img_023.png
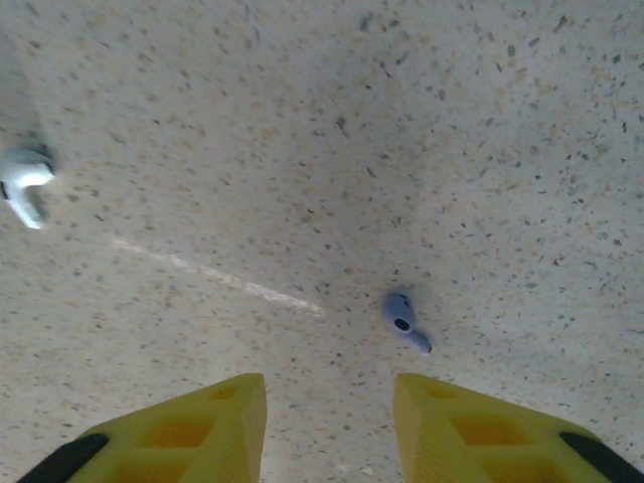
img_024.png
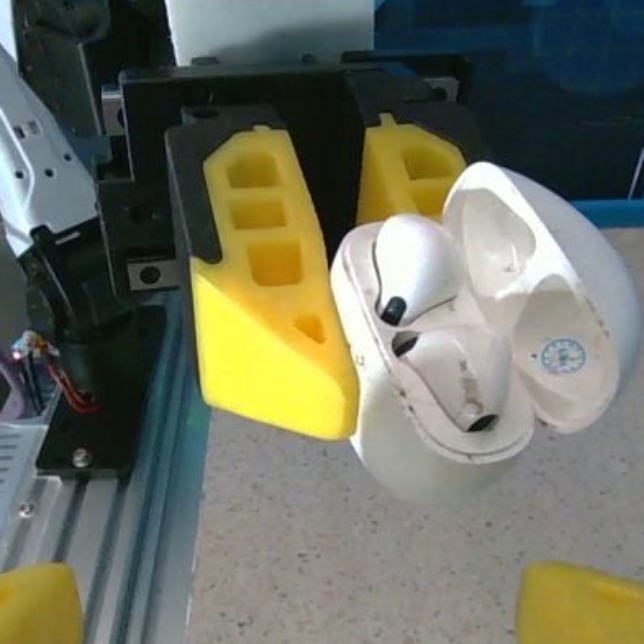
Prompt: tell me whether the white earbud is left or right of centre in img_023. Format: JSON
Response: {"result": "left"}

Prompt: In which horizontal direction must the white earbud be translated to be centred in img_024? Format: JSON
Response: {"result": "left"}

